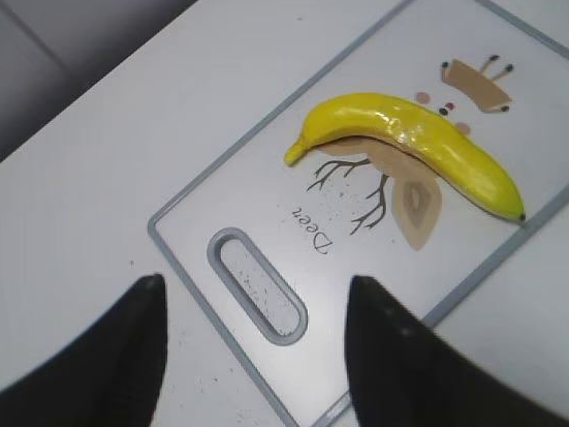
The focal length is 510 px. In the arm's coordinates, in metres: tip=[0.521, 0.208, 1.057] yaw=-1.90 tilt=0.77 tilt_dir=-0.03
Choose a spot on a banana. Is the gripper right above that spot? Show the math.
Banana: pixel (393, 121)
Where the gripper would land: (357, 358)
Error right in the image ≈ 0.044 m
Error up in the image ≈ 0.175 m
Image right, in the arm's axes = (cos(yaw), sin(yaw)) = (cos(-1.90), sin(-1.90)) = (-0.323, -0.946)
Image up, in the arm's axes = (-sin(yaw), cos(yaw)) = (0.946, -0.323)
Move = error right × image right + error up × image up = 0.044 × (-0.323, -0.946) + 0.175 × (0.946, -0.323) = (0.151, -0.098) m
Goal = tip + move = (0.521, 0.208) + (0.151, -0.098) = (0.672, 0.110) m
Distance to move = √(0.151² + (-0.098)²) = 0.180 m
Lined up (within 0.02 m)? 0.180 ≥ 0.02, so no
